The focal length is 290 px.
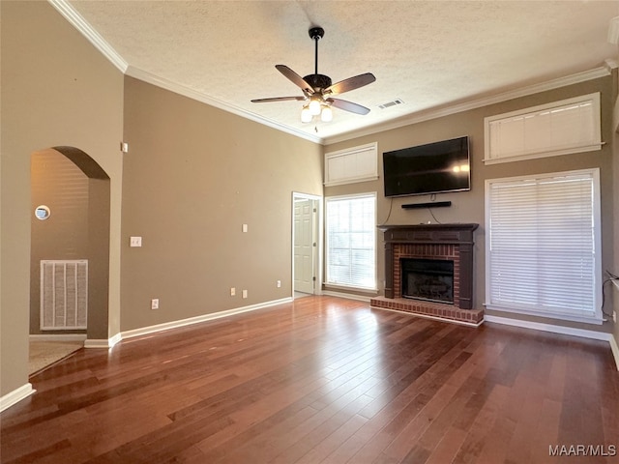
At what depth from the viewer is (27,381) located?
2342 millimetres

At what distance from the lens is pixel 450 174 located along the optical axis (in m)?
4.76

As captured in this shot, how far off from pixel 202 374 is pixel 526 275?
14.3 feet

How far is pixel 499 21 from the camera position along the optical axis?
282 centimetres

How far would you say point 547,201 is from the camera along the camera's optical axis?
13.1ft

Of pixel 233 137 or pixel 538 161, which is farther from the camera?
pixel 233 137

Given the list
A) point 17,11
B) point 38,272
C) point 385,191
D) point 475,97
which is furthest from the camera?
point 385,191

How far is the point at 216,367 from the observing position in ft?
9.43

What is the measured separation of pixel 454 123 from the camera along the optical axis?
484 cm

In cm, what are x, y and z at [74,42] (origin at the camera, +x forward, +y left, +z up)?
(284, 227, 184)

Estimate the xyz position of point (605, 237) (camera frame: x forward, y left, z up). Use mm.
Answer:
(3580, -3623, -65)

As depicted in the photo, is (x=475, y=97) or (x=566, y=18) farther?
(x=475, y=97)

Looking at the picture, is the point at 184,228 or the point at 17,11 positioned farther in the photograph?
the point at 184,228

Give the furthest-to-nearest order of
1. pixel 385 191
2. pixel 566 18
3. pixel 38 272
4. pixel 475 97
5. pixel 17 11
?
pixel 385 191
pixel 475 97
pixel 38 272
pixel 566 18
pixel 17 11

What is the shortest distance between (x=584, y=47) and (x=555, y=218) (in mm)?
1996

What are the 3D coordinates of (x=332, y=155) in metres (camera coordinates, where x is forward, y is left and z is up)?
(6.50, -0.50, 1.71)

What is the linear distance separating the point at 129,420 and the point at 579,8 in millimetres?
5030

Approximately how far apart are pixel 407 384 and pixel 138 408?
2.16 m

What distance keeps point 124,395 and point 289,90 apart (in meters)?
4.01

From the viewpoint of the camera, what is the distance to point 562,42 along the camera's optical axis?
3.13 m

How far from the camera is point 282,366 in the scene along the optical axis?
289 cm

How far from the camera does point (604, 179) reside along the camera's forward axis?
3.62 metres

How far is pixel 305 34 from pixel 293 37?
129 mm
